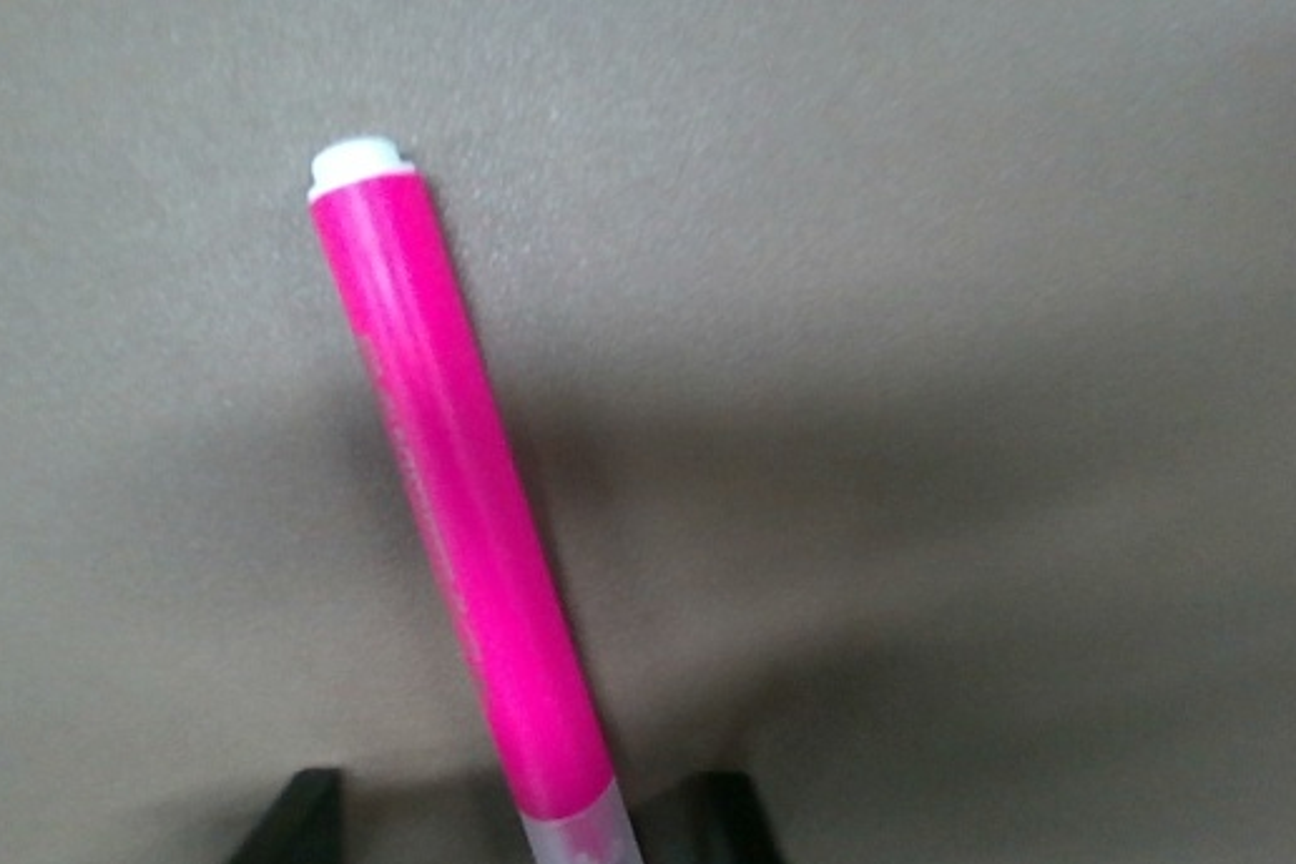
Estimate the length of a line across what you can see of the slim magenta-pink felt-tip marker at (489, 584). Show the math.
Real size: about 1.5 cm
Edge pixels: (445, 600), (545, 566)
Size in the image = sqrt((545 - 445)^2 + (600 - 566)^2) = 106 px
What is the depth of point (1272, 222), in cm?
13.2
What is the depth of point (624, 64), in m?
0.128
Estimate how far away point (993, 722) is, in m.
0.147
